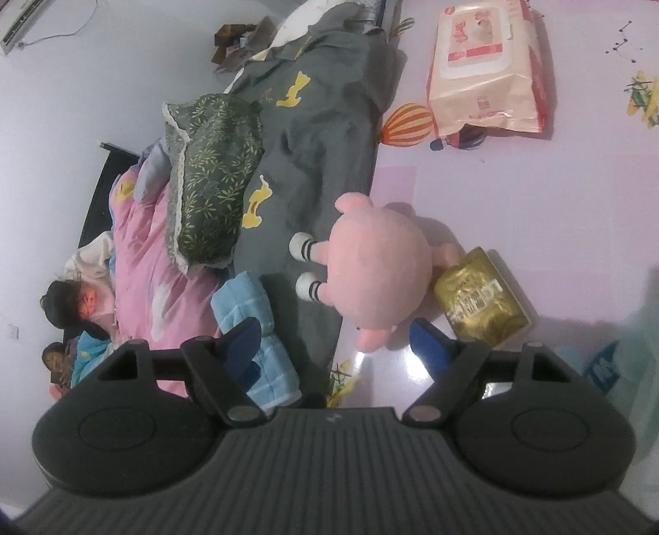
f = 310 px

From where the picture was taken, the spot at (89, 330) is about 98.3 cm away.
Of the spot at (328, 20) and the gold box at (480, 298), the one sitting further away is the spot at (328, 20).
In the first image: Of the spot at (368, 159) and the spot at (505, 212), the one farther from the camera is the spot at (368, 159).
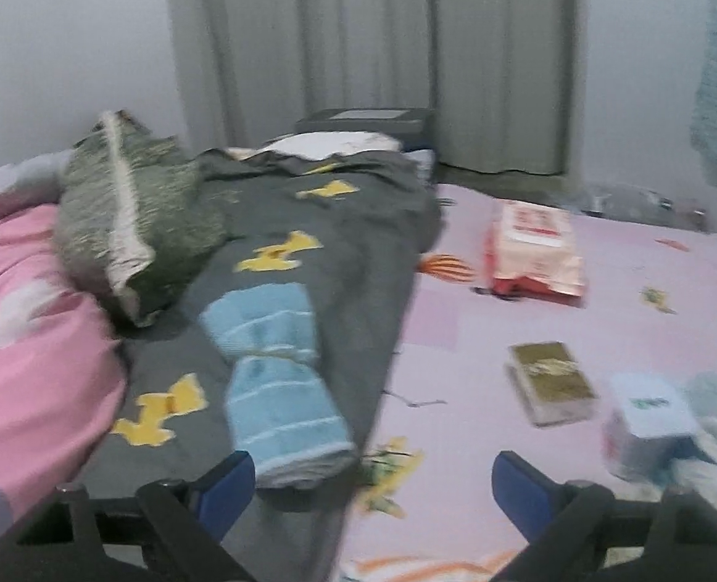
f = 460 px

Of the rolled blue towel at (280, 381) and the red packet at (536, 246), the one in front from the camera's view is the rolled blue towel.
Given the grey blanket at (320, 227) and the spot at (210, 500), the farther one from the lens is the grey blanket at (320, 227).
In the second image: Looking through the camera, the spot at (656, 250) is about 60.0 cm away.
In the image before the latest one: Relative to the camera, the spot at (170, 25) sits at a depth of 183.1 cm.
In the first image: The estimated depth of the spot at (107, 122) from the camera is 165.4 cm.
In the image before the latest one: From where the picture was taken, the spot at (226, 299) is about 31.0 cm away.
